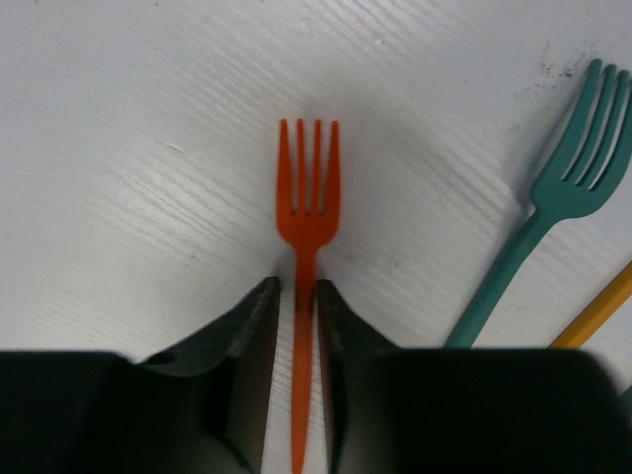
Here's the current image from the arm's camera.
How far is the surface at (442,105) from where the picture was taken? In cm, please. 12.2 cm
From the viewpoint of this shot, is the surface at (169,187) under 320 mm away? yes
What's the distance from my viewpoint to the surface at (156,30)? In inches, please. 4.5 in
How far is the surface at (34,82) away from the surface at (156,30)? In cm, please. 4.4 cm
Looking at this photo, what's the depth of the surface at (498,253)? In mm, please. 142 mm
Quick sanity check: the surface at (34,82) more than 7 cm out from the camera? yes
